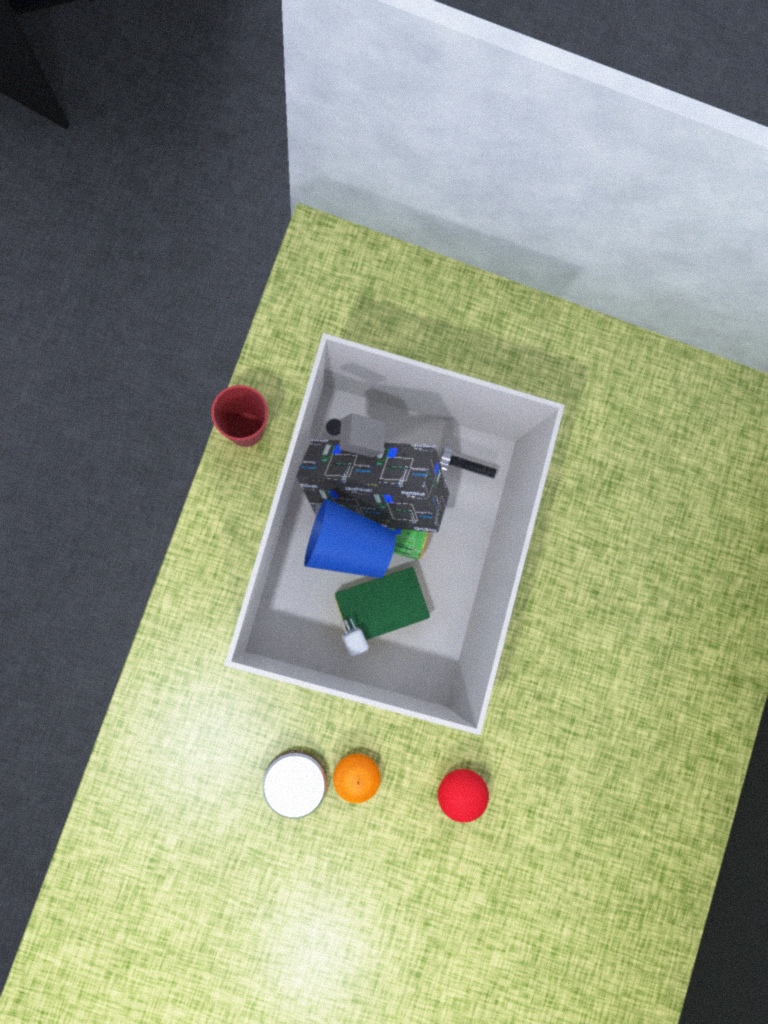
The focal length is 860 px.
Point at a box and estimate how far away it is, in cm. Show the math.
Position in the image: (378, 483)
Endpoints: (296, 476), (447, 490)
Size in the image = √((447 - 296)² + (490 - 476)²) = 152 px
Real size ≈ 19.3 cm
Depth = focal length × real size / size in the image = 860 × 19.3 / 152 = 109.2 cm
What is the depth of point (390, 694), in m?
1.132
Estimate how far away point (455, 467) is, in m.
1.231
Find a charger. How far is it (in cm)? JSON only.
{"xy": [354, 639], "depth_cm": 111.7}
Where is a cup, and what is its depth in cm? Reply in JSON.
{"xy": [240, 414], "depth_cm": 121.1}
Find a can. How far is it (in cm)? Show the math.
Position in the image: (294, 784)
Endpoints: (294, 750), (294, 818)
Size in the image = 818 - 750 = 68 px
Real size ≈ 8.7 cm
Depth = focal length × real size / size in the image = 860 × 8.7 / 68 = 110.0 cm
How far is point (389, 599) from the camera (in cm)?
116.3
